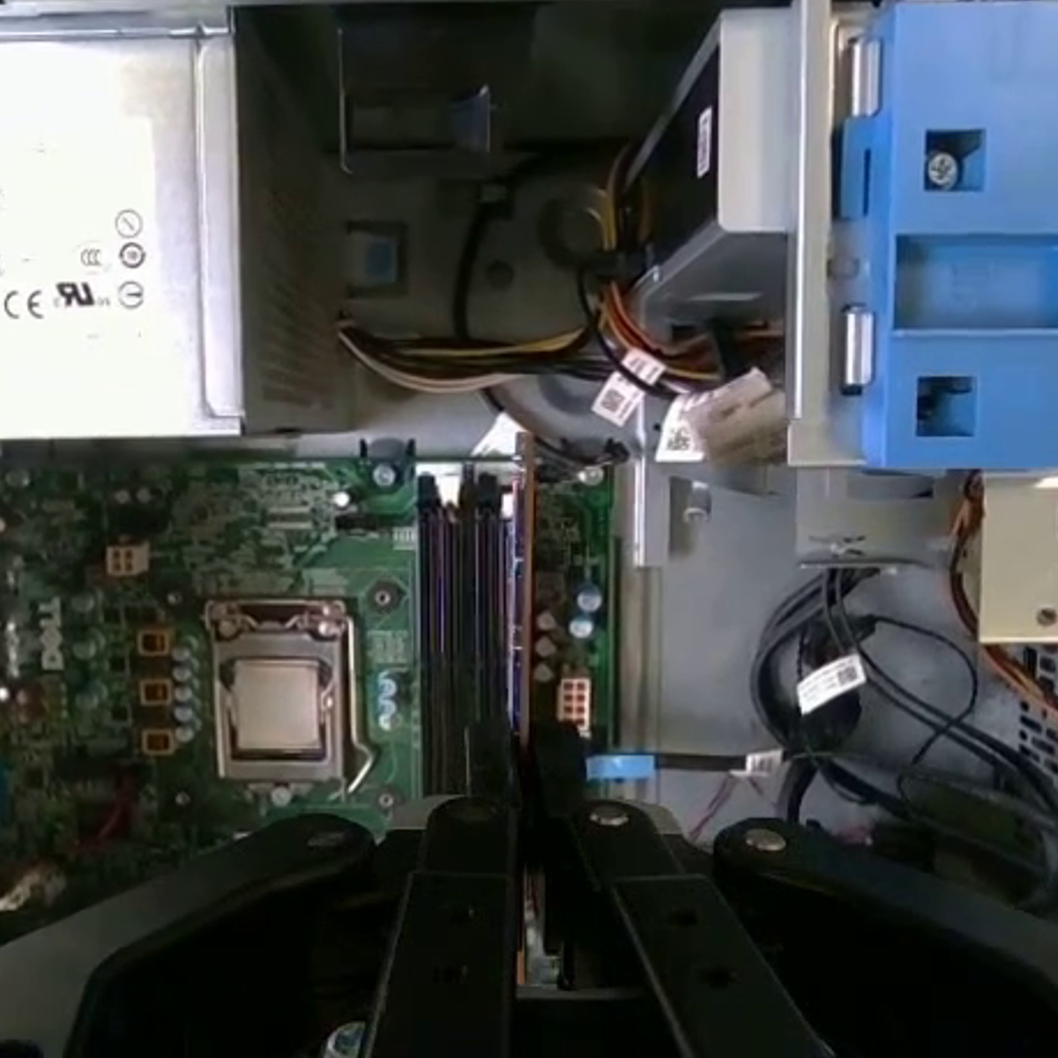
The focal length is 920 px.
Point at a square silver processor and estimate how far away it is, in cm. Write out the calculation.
Location: (278, 652)
Edges: (279, 599), (279, 781)
Size in pixels = 781 - 599 = 182 px
True size ≈ 6.7 cm
Distance from the camera = focal length · true size / size in pixels = 920 · 6.7 / 182 = 33.9 cm
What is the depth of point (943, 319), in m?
0.168
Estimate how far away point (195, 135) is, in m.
0.174
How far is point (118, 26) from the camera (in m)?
0.171
